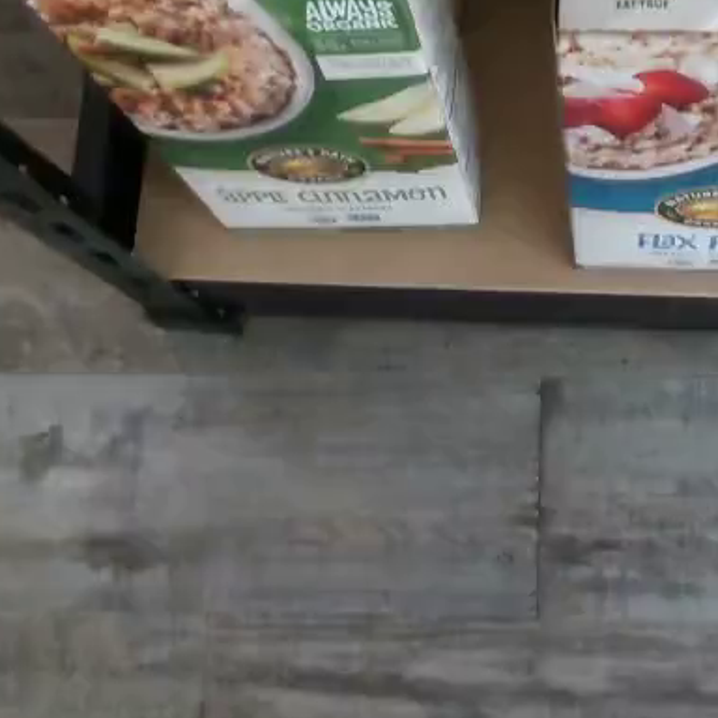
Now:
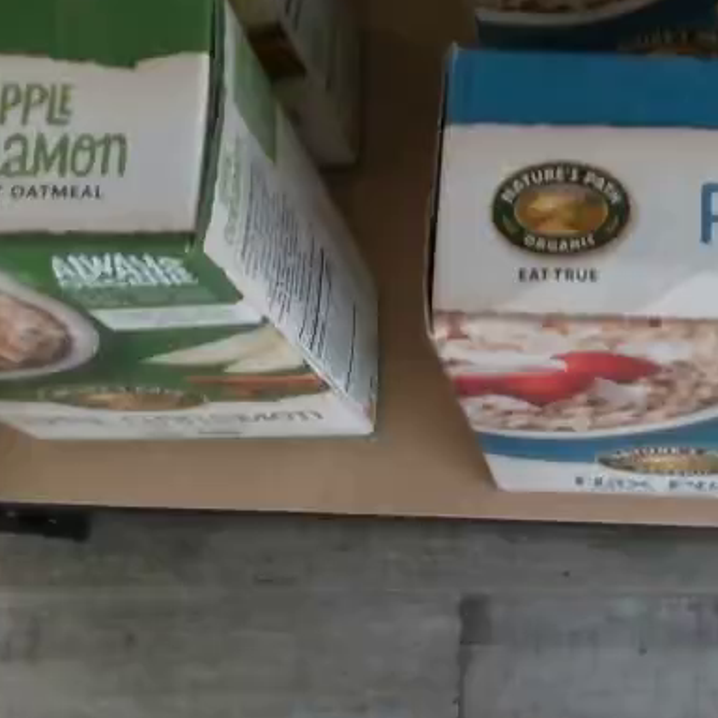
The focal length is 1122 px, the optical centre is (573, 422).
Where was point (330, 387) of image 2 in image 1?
[457, 160]
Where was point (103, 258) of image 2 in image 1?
[340, 2]
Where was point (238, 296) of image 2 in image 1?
[418, 45]
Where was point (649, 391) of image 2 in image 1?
[699, 120]
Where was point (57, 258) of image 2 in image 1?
[310, 2]
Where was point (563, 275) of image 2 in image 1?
[646, 5]
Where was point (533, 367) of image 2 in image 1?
[620, 88]
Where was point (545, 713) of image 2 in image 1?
[607, 468]
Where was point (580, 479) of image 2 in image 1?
[642, 238]
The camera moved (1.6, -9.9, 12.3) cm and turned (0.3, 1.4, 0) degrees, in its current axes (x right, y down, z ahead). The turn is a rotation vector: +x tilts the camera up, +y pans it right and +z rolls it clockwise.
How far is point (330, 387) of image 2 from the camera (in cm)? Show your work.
Same point in image 1: (457, 160)
Lens distortion: small
Without the rotation = (457, 160) rotated by (-0.3, -1.4, 0) degrees = (429, 165)
Shift in y = 165 - 387 = -222 px
Pixels from centre = 165 - 422 = -257 px
Depth = (focal length * move down - pixels from centre * move ahead) / shift = (1122 * (-9.9) - (-257) * 12.3) / (-222) = (-11107.8 - (-3161.1)) / (-222) = -7946.7 / (-222) = 35.8 cm
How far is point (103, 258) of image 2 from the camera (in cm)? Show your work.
Same point in image 1: (340, 2)
Lens distortion: small
Without the rotation = (340, 2) rotated by (-0.3, -1.4, 0) degrees = (312, 6)
Shift in y = 6 - 258 = -252 px
Pixels from centre = 6 - 422 = -416 px
Depth = (focal length * move down - pixels from centre * move ahead) / shift = (1122 * (-9.9) - (-416) * 12.3) / (-252) = (-11107.8 - (-5116.8)) / (-252) = -5991 / (-252) = 23.8 cm
